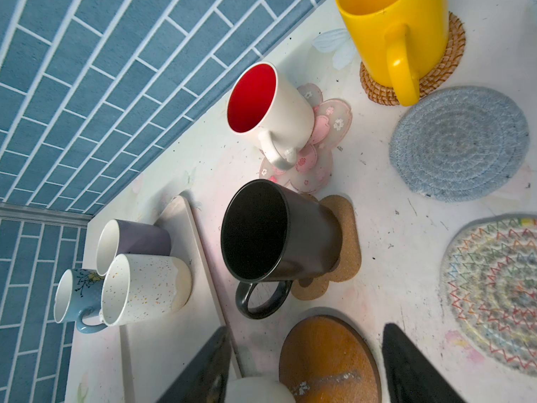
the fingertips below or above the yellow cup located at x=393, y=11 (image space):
below
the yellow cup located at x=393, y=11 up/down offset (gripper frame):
4.9 inches up
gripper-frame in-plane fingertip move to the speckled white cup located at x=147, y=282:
8.5 inches left / 6.3 inches down
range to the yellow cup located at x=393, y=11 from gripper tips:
8.2 inches
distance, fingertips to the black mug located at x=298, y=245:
3.9 inches
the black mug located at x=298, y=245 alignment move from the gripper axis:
0.1 inches left / 1.2 inches down
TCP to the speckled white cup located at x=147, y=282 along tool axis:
7.3 inches
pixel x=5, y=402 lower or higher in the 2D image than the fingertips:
lower
